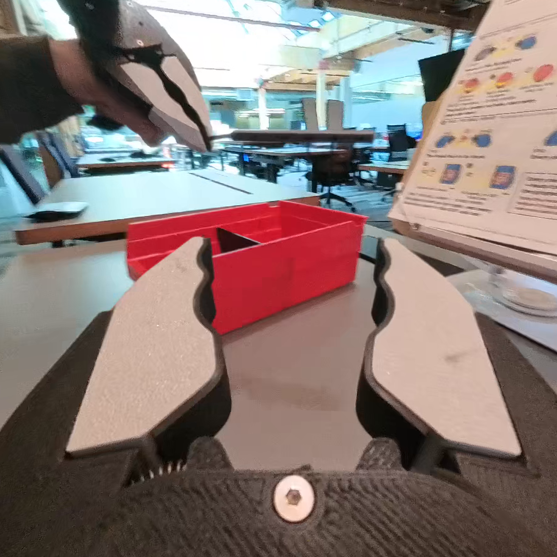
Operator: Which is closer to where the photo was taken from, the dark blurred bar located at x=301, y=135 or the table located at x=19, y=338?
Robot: It's the table.
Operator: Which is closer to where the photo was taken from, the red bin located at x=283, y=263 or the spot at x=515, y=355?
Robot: It's the spot at x=515, y=355.
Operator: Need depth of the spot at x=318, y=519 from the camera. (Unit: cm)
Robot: Approximately 5.0 centimetres.
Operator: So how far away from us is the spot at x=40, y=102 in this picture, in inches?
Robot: I'd estimate 12.5 inches.
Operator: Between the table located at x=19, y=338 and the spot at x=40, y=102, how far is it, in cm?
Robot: Approximately 26.8 centimetres.
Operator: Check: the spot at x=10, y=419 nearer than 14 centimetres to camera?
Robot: Yep.
